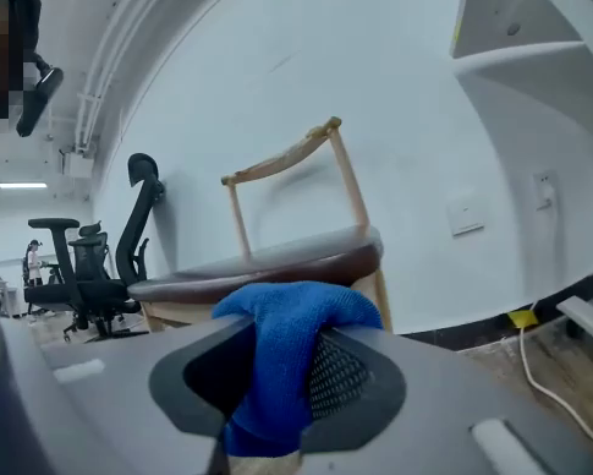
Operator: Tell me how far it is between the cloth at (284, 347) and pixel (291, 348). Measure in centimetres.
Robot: 0.4 centimetres
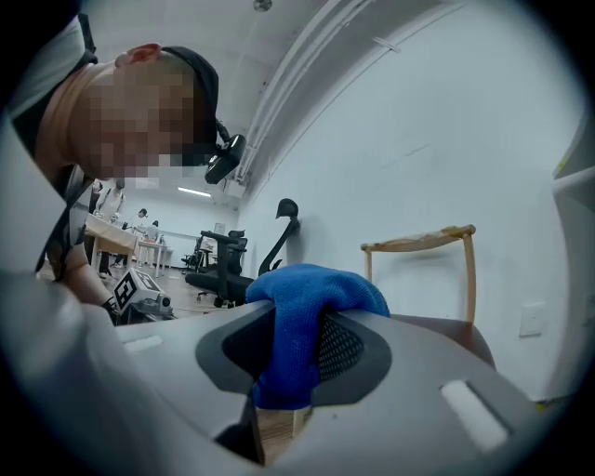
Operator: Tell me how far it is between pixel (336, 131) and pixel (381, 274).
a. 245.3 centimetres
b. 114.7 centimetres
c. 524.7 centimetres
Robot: b
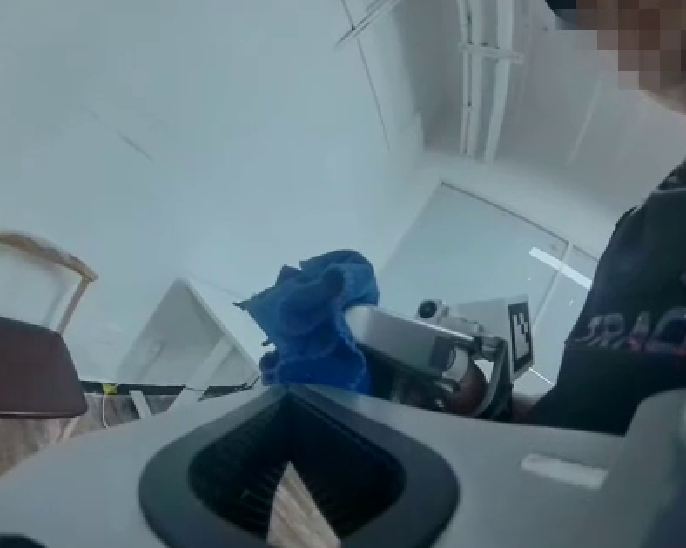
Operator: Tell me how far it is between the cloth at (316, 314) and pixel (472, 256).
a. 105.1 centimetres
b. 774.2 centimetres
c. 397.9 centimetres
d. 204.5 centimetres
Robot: d
